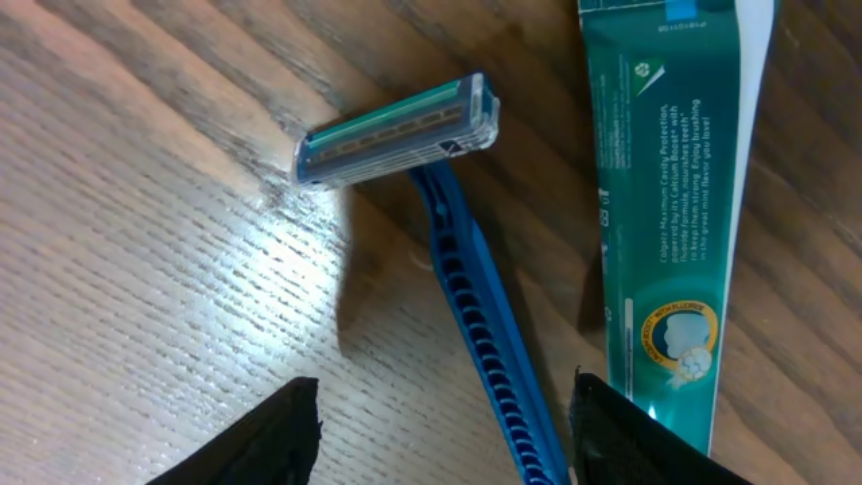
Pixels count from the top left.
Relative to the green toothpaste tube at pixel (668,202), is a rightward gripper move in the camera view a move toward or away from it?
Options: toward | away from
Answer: toward
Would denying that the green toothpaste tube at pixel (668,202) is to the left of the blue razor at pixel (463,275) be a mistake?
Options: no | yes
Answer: no
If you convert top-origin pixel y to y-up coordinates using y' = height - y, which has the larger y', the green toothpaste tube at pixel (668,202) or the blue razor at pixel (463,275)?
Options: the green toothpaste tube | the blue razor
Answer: the green toothpaste tube
